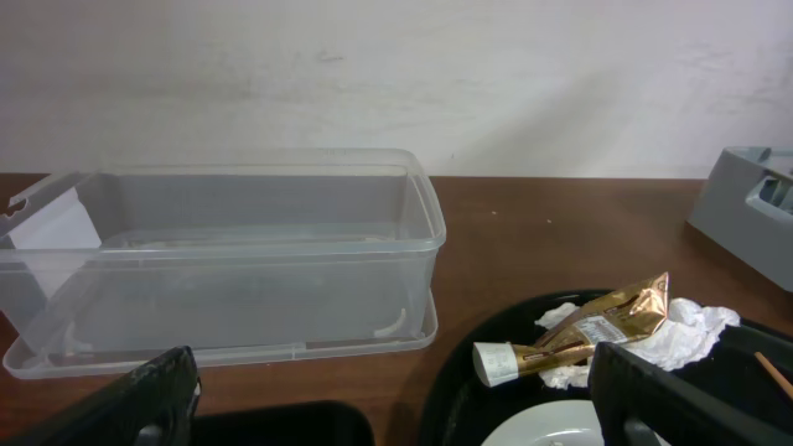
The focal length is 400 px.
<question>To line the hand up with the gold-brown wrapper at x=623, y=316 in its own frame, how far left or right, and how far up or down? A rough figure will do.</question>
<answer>Right by 0.17 metres; down by 0.12 metres.</answer>
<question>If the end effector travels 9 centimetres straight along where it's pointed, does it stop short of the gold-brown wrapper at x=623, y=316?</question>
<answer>Yes.</answer>
